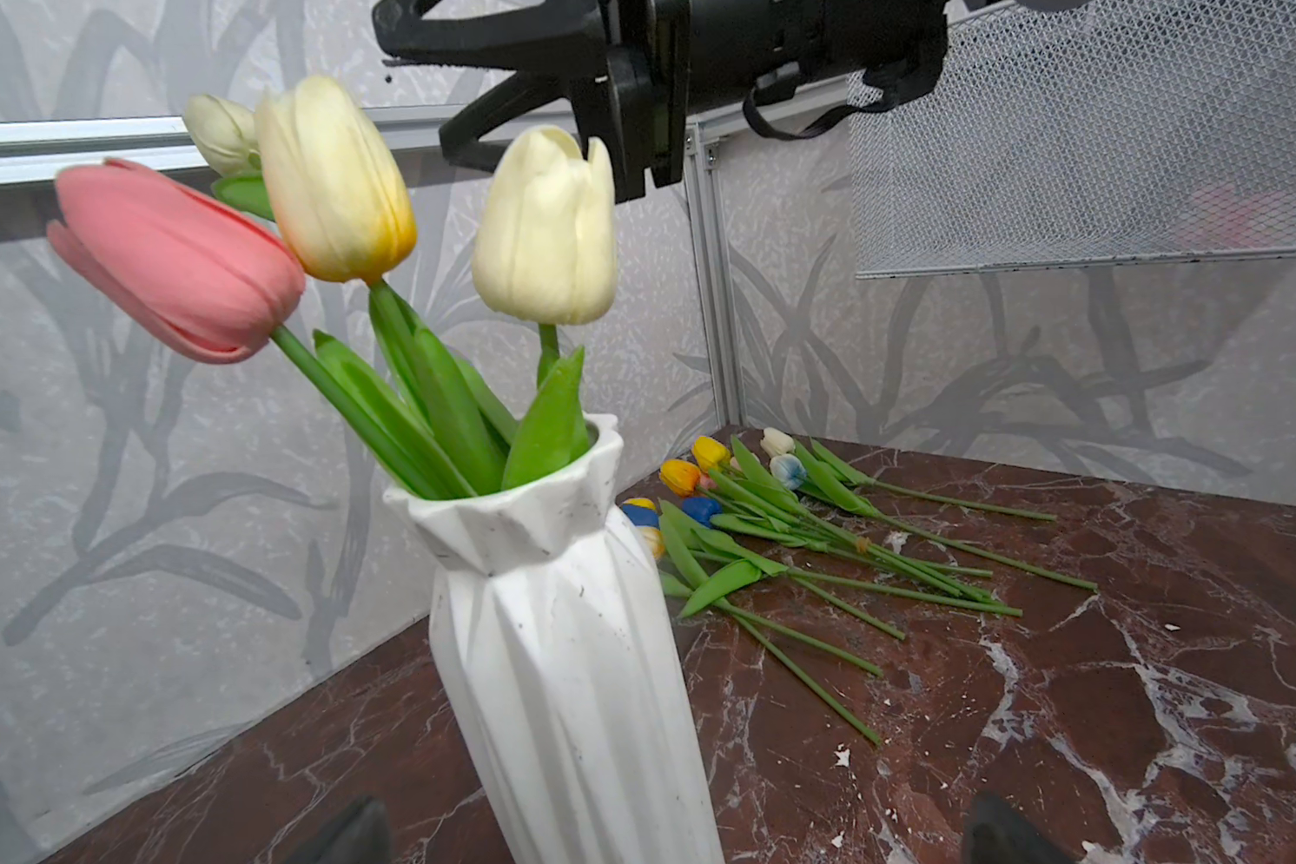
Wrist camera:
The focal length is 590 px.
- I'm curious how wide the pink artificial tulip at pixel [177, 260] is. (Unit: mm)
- 30 millimetres
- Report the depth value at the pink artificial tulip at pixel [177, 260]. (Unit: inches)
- 4.9 inches
